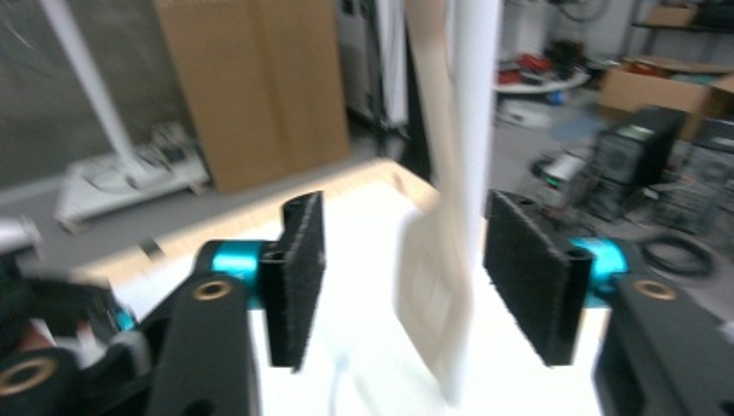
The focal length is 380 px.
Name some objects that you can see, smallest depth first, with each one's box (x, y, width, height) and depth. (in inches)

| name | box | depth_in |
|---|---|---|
| black electronic device | [594, 274, 140, 142] | 2.4 |
| white metal pole | [452, 0, 50, 267] | 5.9 |
| coiled black cable | [639, 234, 74, 43] | 49.0 |
| black electronic device | [585, 106, 101, 114] | 51.6 |
| black electronic device | [654, 120, 80, 114] | 52.1 |
| brown cardboard panel | [158, 2, 129, 190] | 61.8 |
| cardboard box | [156, 0, 192, 192] | 67.9 |
| brown cardboard panel | [260, 0, 88, 170] | 68.0 |
| white metal pole | [40, 0, 102, 177] | 70.0 |
| brown cardboard panel | [628, 55, 106, 20] | 78.8 |
| brown cardboard panel | [599, 69, 109, 44] | 79.9 |
| cardboard box | [599, 66, 135, 74] | 80.5 |

